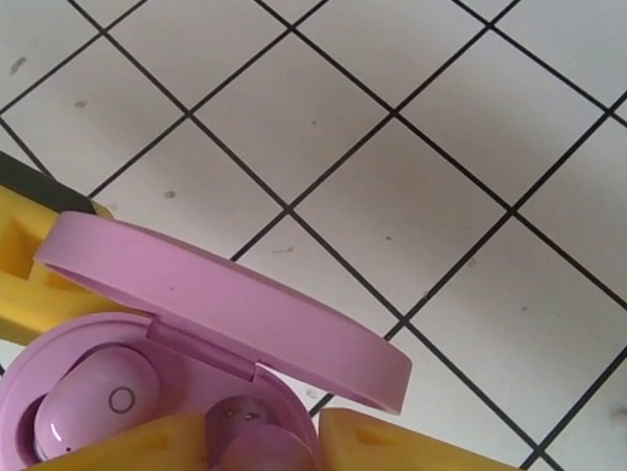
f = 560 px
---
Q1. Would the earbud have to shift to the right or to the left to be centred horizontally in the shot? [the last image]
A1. Right.

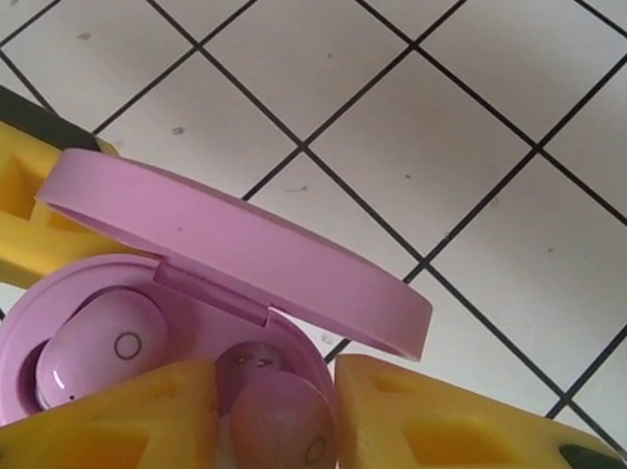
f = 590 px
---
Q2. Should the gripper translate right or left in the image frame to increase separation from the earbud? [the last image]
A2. Right.

